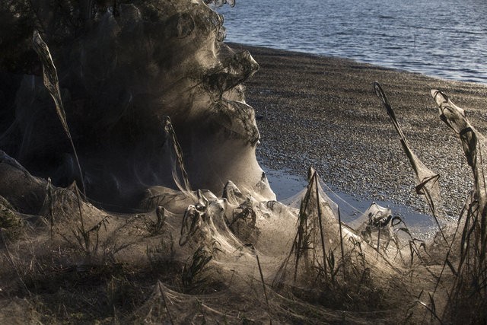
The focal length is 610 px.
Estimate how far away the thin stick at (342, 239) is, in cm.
286.3
